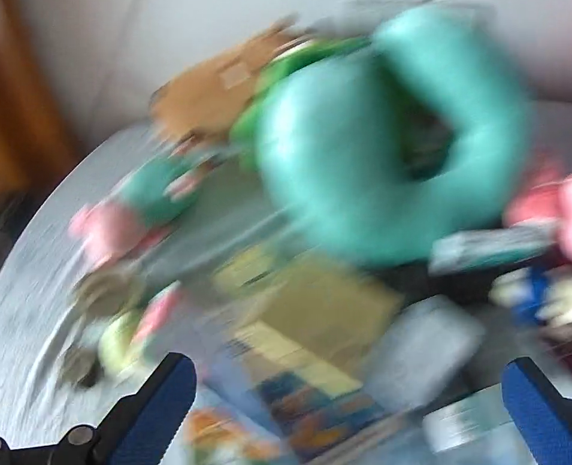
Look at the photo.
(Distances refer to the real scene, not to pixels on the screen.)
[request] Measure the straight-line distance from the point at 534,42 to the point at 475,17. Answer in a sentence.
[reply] It comes to 0.140m.
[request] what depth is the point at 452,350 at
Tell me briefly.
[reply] Somewhere near 0.277m.
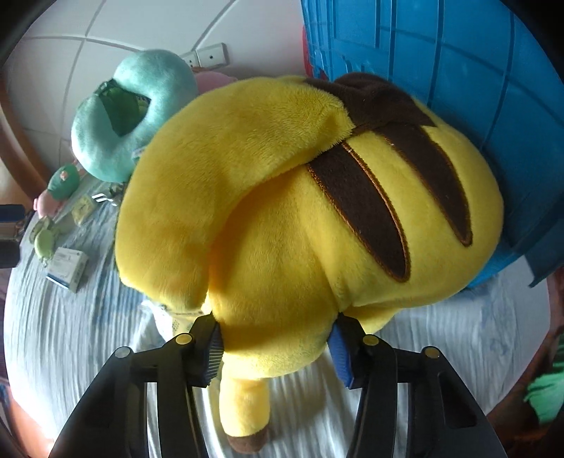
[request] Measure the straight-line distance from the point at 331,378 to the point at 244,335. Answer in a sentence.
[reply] It comes to 0.124m.
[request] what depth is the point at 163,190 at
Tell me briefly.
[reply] Somewhere near 0.072m.
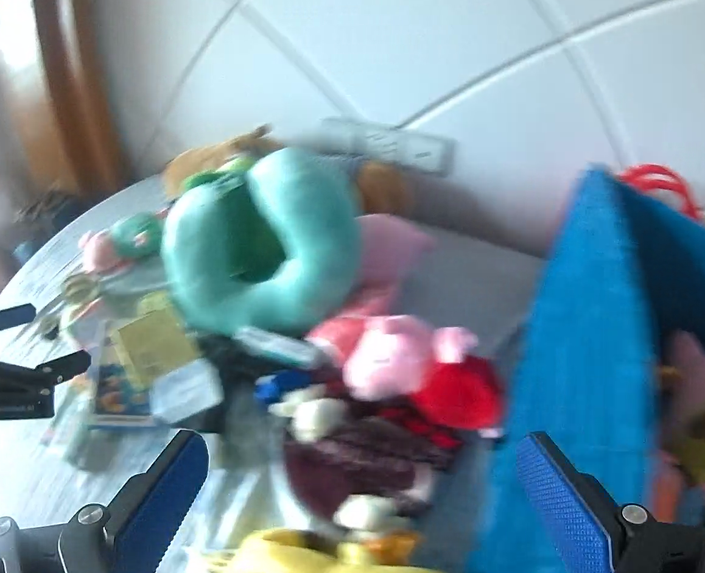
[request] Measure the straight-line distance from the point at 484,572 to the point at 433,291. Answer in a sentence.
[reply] It comes to 0.449m.
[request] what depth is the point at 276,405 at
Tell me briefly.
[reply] Somewhere near 0.404m.
